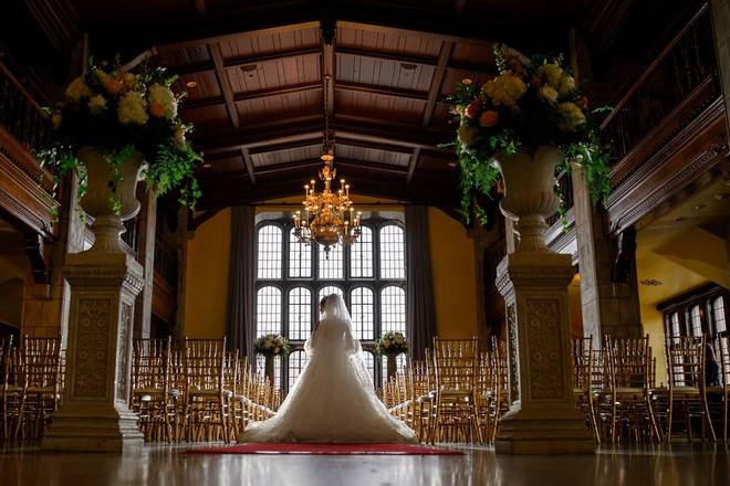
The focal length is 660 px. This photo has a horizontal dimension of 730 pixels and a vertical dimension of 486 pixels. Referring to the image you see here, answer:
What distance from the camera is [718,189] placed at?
7948 mm

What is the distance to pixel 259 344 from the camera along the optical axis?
13810 millimetres

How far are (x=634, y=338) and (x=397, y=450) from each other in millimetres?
5246

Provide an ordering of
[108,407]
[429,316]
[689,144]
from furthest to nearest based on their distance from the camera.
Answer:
[429,316], [689,144], [108,407]

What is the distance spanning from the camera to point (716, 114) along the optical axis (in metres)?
6.88

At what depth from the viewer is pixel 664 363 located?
14150 millimetres

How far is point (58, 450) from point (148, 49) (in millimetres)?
7967

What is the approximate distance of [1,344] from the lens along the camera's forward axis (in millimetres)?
6927

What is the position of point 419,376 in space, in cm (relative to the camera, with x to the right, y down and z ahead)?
(70, 172, 846)

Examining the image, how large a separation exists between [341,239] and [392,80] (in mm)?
3124

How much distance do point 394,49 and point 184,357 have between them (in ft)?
22.8

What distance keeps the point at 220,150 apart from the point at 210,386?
8.06 meters

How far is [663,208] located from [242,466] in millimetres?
7167

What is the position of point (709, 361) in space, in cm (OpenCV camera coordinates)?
(473, 166, 943)

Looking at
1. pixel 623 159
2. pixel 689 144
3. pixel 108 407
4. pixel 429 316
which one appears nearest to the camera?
pixel 108 407

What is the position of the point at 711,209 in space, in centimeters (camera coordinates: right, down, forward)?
(441, -42, 884)

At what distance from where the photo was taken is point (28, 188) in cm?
788

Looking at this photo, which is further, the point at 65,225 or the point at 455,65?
the point at 455,65

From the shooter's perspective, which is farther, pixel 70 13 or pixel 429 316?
pixel 429 316

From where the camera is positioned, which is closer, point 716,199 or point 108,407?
point 108,407

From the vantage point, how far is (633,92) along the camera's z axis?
28.9 ft

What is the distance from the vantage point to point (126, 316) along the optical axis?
12.7 ft

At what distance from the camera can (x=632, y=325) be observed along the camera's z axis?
871 centimetres
